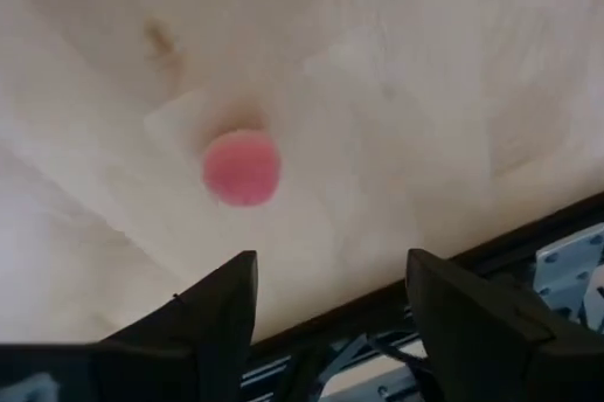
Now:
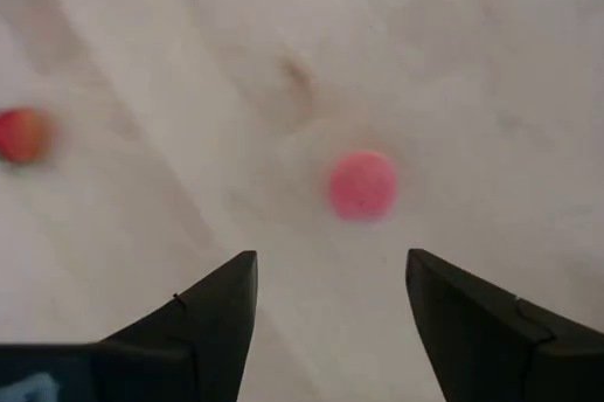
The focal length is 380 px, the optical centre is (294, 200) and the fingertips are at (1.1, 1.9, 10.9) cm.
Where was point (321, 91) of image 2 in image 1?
[194, 61]
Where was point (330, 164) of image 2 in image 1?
[207, 137]
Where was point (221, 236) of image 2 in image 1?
[94, 214]
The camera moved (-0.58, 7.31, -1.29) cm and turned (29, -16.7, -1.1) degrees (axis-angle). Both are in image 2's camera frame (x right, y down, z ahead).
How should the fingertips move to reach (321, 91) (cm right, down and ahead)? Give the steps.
In image 1: (194, 61)
Lens distortion: small
Without the rotation = (194, 61) rotated by (-29, 16.7, 1.1) degrees = (312, 261)
Shift in y = 261 - 91 = 170 px
Pixels from centre = 261 - 200 = 61 px
Depth = (focal length × move down - pixels from centre × move ahead) / shift = (380 × 7.31 - 61 × (-1.29)) / 170 = (2777.8 - (-78.69)) / 170 = 2856.49 / 170 = 16.8 cm
Right of the camera = (x - centre x) × depth / focal length = (321 - 294) × 16.8 / 380 = 1.2 cm
Down from the camera = (y - centre y) × depth / focal length = (91 - 200) × 16.8 / 380 = -4.8 cm
From the fingertips = (right, down, depth) - fingertips = (1.2, -4.8, 16.8) - (1.1, 1.9, 10.9) = (0.1, -6.7, 5.9) cm
Between the fingers? no
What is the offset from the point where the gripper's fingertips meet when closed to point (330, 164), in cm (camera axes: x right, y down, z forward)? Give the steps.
In image 1: (207, 137)
Lens distortion: small
Without the rotation = (207, 137) rotated by (-29, 16.7, 1.1) degrees = (320, 335)
Shift in y = 335 - 164 = 171 px
Pixels from centre = 335 - 200 = 135 px
Depth = (focal length × move down - pixels from centre × move ahead) / shift = (380 × 7.31 - 135 × (-1.29)) / 171 = (2777.8 - (-174.15)) / 171 = 2951.95 / 171 = 17.3 cm
Right of the camera = (x - centre x) × depth / focal length = (330 - 294) × 17.3 / 380 = 1.6 cm
Down from the camera = (y - centre y) × depth / focal length = (164 - 200) × 17.3 / 380 = -1.6 cm
From the fingertips = (right, down, depth) - fingertips = (1.6, -1.6, 17.3) - (1.1, 1.9, 10.9) = (0.5, -3.5, 6.4) cm
Between the fingers? no
